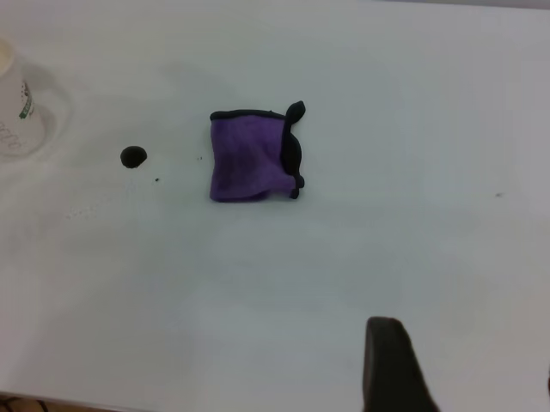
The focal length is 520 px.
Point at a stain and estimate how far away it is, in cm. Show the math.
Location: (134, 154)
Endpoints: (124, 165), (141, 148)
Size in the image = sqrt((141 - 124)**2 + (165 - 148)**2) = 24 px
True size ~ 2.8 cm
Distance = focal length * true size / size in the image = 520 * 2.8 / 24 = 60.7 cm
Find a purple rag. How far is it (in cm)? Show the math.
Location: (256, 149)
Endpoints: (213, 151), (301, 151)
Size in the image = 301 - 213 = 88 px
True size ~ 9.8 cm
Distance = focal length * true size / size in the image = 520 * 9.8 / 88 = 57.9 cm
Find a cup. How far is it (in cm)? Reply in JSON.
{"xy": [21, 128], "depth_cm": 57.9}
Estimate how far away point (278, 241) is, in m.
0.534
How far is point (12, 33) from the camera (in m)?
0.725
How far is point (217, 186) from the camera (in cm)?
56.6
